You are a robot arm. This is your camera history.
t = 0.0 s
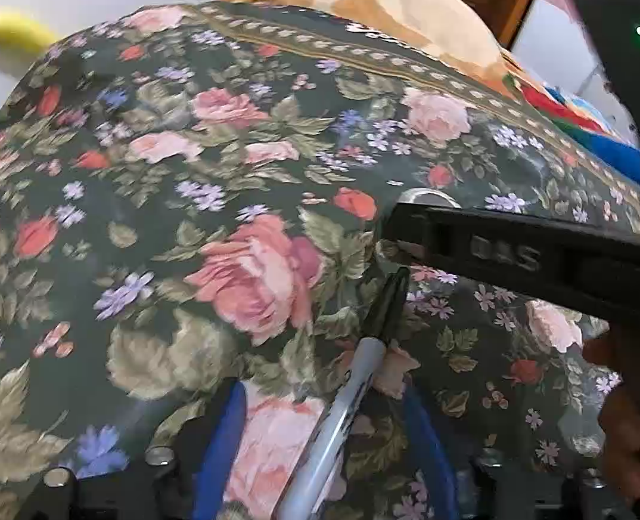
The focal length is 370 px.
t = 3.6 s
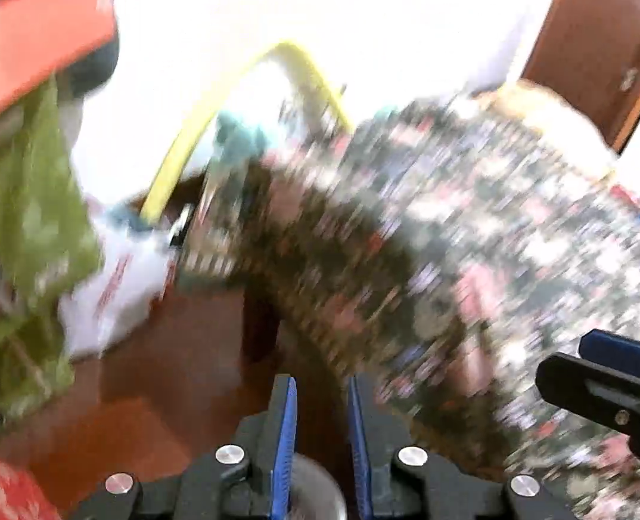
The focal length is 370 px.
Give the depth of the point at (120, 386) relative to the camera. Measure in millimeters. 653 millimetres from the camera.
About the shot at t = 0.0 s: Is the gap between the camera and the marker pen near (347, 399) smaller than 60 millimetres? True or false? False
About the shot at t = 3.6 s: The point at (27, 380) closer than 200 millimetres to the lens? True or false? False
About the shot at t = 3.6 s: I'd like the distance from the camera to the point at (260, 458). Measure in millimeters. The point at (260, 458) sits about 77 millimetres away.
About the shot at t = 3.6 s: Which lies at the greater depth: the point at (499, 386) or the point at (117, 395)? The point at (117, 395) is the more distant one.
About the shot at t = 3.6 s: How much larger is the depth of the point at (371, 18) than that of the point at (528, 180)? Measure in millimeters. Around 531 millimetres, I think.
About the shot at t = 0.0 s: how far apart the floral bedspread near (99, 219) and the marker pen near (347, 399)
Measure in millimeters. It comes to 143 millimetres.
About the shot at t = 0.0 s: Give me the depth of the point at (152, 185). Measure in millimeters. 182 millimetres from the camera.
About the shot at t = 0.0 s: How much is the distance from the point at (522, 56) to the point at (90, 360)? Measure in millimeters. Looks like 2021 millimetres.
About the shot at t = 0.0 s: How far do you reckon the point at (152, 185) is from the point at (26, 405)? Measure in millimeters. It comes to 131 millimetres.
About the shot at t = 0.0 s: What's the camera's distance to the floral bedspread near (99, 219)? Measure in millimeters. 157 millimetres from the camera.
